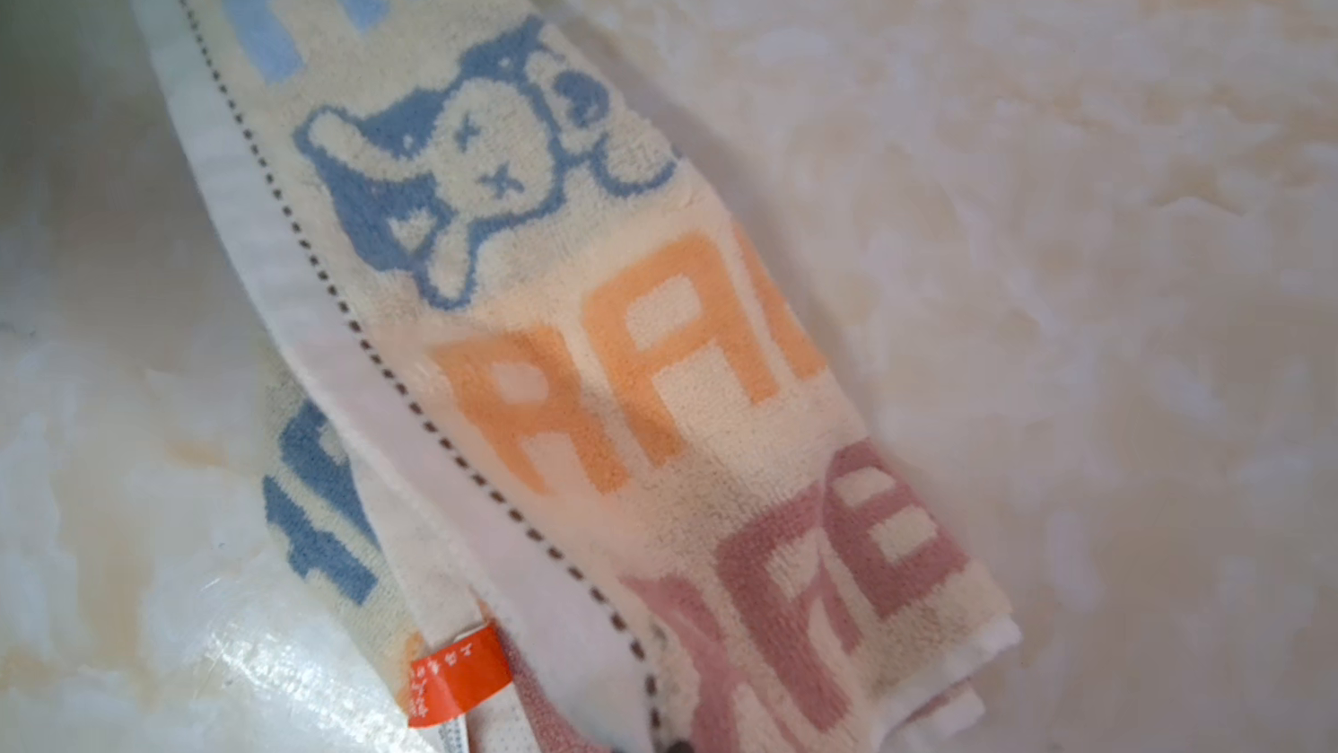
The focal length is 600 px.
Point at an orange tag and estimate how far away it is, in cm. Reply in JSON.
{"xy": [464, 674], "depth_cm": 15.2}
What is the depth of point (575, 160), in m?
0.149
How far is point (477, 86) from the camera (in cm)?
15.1
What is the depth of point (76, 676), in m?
0.168
